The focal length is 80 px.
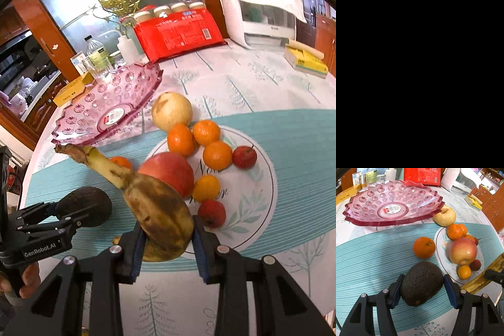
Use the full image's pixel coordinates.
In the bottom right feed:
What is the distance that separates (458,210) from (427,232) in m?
0.26

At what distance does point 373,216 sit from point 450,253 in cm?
22.7

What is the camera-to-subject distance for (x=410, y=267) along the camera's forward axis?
0.16 m

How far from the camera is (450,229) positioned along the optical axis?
7.64 inches

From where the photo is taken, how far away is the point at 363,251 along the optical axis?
0.15 metres

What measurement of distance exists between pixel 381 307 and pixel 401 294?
0.04 metres

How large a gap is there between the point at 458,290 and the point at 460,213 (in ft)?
1.18

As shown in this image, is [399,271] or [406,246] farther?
[406,246]

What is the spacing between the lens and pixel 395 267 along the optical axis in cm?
15.1

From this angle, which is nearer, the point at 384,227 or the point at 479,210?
the point at 384,227

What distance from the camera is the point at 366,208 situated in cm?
17.4

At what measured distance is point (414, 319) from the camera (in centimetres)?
11.2

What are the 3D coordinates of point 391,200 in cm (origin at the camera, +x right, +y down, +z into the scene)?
(-10.5, -18.5, 23.1)

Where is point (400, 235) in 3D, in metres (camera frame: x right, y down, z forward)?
(-0.048, -0.041, 0.184)

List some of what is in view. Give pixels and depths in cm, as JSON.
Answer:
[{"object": "apple", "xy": [462, 250], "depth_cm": 13.9}, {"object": "avocado", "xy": [422, 284], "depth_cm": 8.5}, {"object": "empty pink bowl", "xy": [393, 204], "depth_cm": 22.7}]

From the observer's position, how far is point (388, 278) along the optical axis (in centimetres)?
13.8

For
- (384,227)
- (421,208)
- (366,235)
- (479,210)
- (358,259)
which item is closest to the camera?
(358,259)

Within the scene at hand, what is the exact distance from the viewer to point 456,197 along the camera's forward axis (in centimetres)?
43.6
